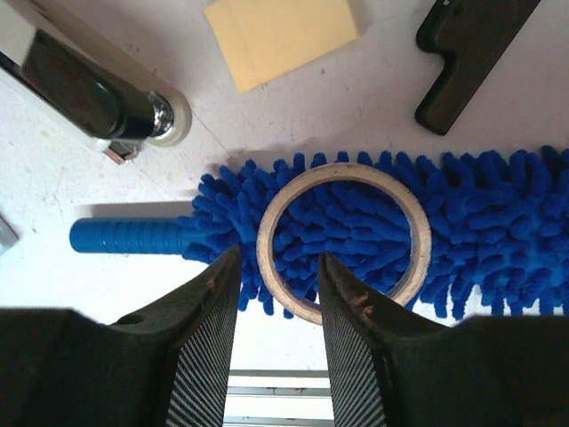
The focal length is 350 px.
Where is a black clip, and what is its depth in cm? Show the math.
Location: (468, 31)
Edge pixels: (424, 22), (490, 69)
Size in pixels = √((490 - 424)² + (69 - 22)²) = 81 px
Real size ≈ 4.3 cm
Distance = focal length × real size / size in pixels = 350 × 4.3 / 81 = 18.6 cm
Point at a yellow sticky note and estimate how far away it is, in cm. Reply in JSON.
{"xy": [268, 37], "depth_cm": 19.8}
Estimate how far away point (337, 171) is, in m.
0.182
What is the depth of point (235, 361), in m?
0.272
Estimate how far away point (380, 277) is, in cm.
19.8
